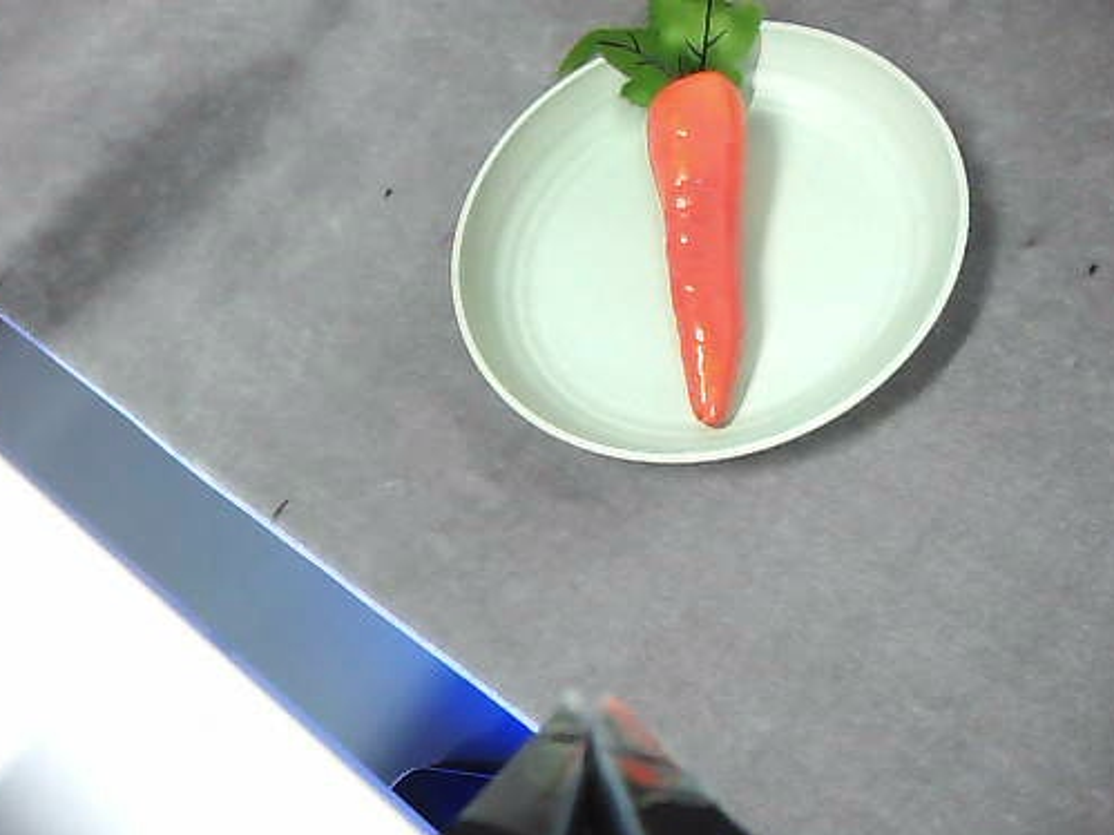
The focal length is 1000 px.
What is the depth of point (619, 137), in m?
0.442
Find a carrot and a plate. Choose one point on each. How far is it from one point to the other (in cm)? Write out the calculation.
Carrot: pixel (697, 233), depth: about 37.7 cm
Plate: pixel (844, 248), depth: about 39.5 cm
Difference across the image: about 6.0 cm
Depth difference = 39.5 - 37.7 = 1.8 cm
Distance = sqrt(difference across the image^2 + depth difference^2) = sqrt(6.0^2 + 1.8^2) = 6.3 cm
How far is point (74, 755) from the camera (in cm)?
40.2
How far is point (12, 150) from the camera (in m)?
0.537
